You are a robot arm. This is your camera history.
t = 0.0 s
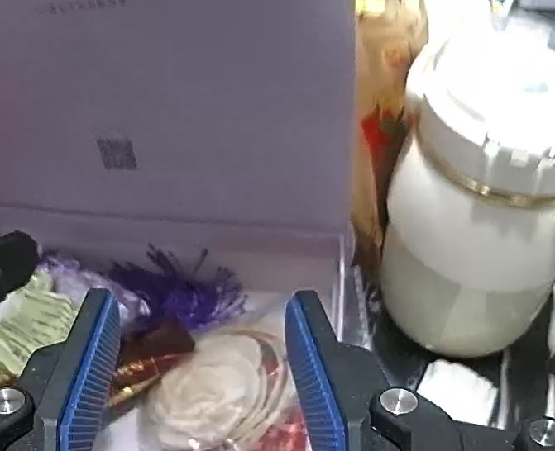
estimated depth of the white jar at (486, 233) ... 18.7 cm.
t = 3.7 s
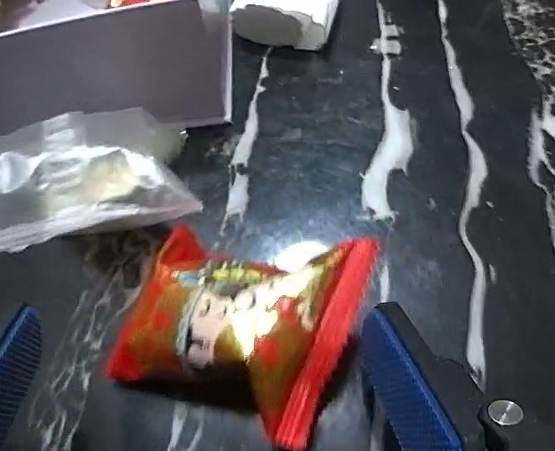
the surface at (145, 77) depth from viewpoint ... 17.3 cm.
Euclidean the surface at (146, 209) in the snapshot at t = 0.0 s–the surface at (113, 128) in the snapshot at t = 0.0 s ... 5.2 cm.
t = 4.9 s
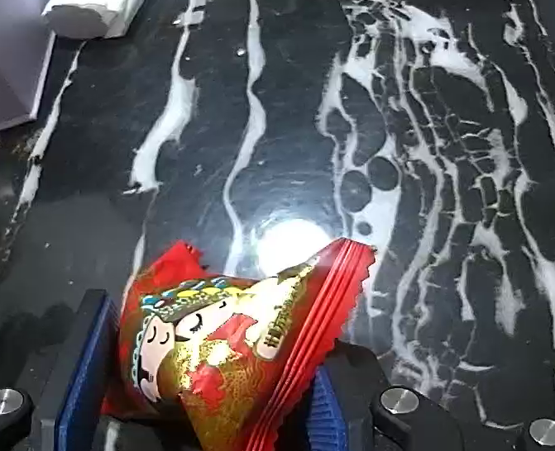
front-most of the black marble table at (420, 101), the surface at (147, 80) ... The black marble table at (420, 101).
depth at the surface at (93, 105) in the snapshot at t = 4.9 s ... 18.8 cm.
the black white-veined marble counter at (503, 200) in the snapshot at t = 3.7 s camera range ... 16.6 cm.
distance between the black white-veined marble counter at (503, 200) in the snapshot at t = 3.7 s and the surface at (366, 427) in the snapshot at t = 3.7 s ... 8.9 cm.
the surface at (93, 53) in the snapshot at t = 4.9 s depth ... 20.6 cm.
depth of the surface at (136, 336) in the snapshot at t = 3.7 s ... 13.0 cm.
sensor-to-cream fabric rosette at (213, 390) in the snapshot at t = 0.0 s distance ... 21.9 cm.
